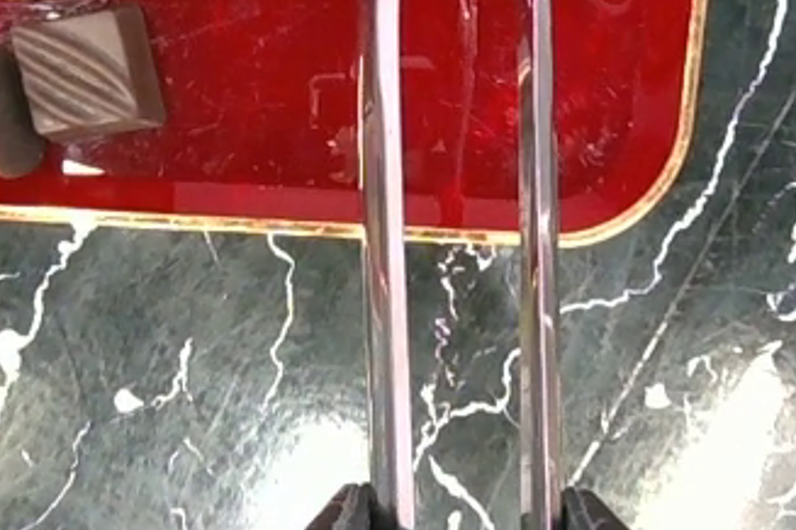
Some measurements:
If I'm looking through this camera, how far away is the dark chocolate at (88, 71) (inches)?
7.9 inches.
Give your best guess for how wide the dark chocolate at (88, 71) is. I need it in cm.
2.6 centimetres.
